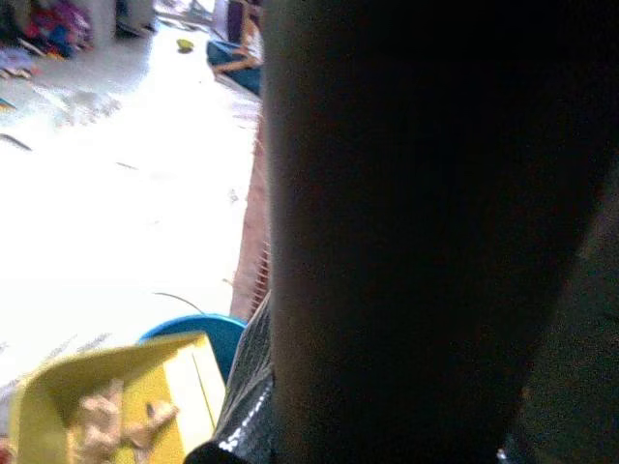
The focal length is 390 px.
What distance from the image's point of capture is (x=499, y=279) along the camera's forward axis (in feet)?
0.196

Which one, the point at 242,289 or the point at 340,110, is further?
the point at 242,289

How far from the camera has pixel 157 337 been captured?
736 millimetres

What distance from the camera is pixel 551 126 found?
0.051 meters

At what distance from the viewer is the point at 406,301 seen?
6.2 centimetres

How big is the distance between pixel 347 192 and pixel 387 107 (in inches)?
0.53

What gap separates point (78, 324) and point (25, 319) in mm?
117

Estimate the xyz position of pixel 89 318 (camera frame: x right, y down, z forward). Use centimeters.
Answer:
(-55.0, 22.9, 96.6)

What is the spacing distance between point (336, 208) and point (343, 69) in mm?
20

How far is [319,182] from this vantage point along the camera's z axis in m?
0.061

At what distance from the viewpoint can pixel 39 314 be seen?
0.944 m

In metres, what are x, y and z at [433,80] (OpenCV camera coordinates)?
(0.016, -0.019, 0.050)

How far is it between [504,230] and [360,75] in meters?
0.030

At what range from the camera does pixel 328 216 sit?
0.062m

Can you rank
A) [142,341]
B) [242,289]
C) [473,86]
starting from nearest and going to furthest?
[473,86]
[142,341]
[242,289]

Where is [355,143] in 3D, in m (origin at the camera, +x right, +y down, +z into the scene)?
(0.006, -0.012, 0.056)

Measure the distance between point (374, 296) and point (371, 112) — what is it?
0.028 m

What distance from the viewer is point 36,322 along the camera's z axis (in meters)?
0.926

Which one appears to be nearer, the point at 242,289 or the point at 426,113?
the point at 426,113

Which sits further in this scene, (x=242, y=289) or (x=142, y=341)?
(x=242, y=289)

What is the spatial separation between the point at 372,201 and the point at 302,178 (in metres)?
0.013

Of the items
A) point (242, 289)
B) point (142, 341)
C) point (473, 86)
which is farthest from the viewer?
point (242, 289)

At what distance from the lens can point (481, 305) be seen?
0.201 ft
